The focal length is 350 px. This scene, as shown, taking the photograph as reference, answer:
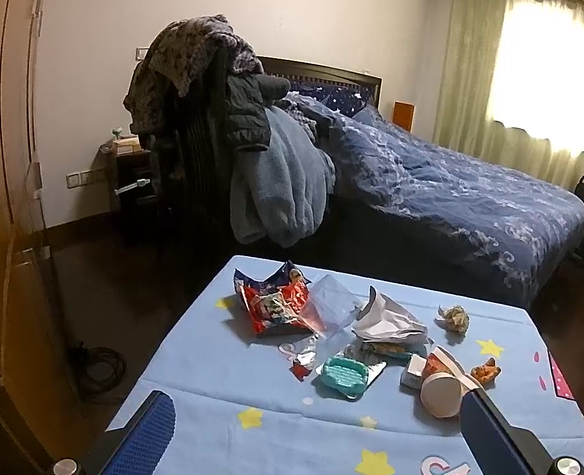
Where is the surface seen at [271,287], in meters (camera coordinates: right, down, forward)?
(-0.032, 0.077, 0.537)

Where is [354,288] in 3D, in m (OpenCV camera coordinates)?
(0.104, 0.084, 0.573)

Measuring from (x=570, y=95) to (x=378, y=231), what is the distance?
2.888 meters

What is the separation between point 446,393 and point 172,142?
3.828 ft

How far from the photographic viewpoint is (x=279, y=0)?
7.245ft

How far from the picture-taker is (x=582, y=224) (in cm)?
125.5

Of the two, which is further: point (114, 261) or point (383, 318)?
point (114, 261)

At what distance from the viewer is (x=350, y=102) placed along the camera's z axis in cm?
251.1

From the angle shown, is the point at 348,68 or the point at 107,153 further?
the point at 348,68

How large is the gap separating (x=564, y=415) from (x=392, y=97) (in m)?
3.454

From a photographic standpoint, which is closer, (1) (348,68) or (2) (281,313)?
(2) (281,313)

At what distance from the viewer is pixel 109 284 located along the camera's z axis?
4.916 feet

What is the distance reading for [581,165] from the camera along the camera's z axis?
2269mm

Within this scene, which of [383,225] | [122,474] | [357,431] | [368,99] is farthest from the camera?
[368,99]

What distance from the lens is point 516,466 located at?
58mm

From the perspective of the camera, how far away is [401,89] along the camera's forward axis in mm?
3312

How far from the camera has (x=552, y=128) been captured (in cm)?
245.1

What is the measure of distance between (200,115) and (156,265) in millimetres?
1044

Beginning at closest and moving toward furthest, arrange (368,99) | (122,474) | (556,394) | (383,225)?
(122,474)
(556,394)
(383,225)
(368,99)

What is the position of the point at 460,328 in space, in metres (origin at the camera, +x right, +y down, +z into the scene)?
(0.247, 0.127, 0.457)

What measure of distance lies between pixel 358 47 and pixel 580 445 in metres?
3.227

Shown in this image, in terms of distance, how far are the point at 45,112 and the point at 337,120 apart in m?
1.671

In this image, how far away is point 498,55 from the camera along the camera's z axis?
2687mm
